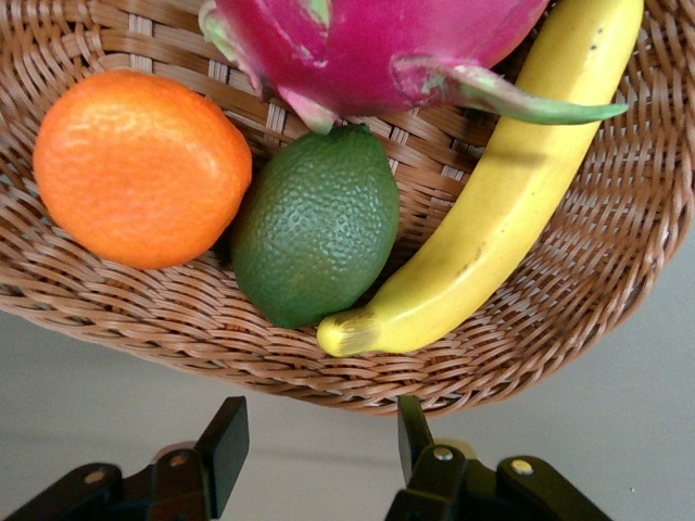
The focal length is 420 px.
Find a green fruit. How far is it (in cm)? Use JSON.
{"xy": [315, 227], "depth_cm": 15.7}
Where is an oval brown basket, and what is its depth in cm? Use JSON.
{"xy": [623, 217], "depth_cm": 20.4}
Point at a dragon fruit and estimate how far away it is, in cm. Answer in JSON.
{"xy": [341, 59], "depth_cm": 11.8}
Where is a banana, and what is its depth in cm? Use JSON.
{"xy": [529, 163], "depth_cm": 18.3}
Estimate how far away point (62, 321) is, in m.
0.156
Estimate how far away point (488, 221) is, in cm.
19.1
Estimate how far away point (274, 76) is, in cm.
13.8
